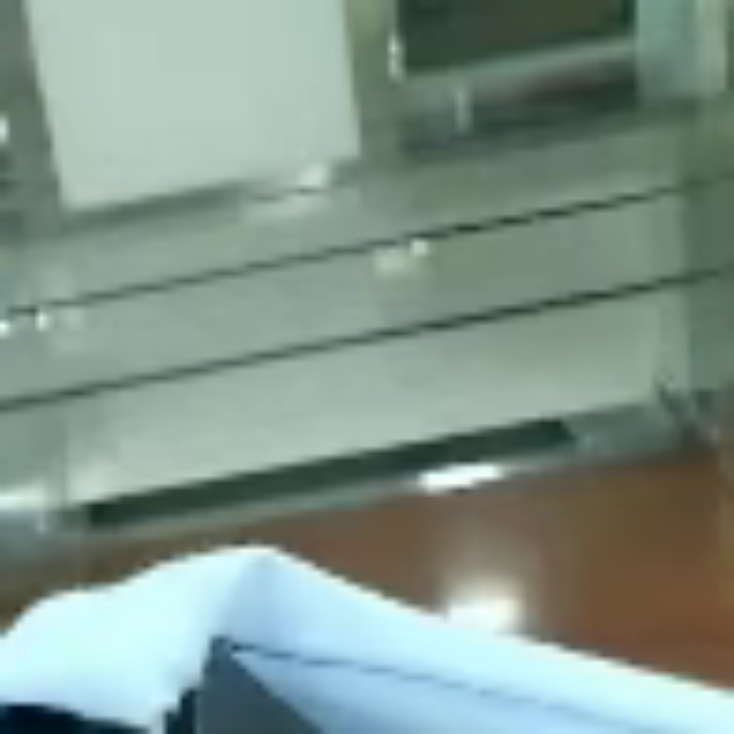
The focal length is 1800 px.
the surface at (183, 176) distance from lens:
5.0ft
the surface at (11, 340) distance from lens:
5.1ft
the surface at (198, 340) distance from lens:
5.2ft
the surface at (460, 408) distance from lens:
5.5ft
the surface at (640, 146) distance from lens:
5.3ft
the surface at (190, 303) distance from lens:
5.2ft
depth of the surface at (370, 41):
5.0ft
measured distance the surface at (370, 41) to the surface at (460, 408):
1.2ft
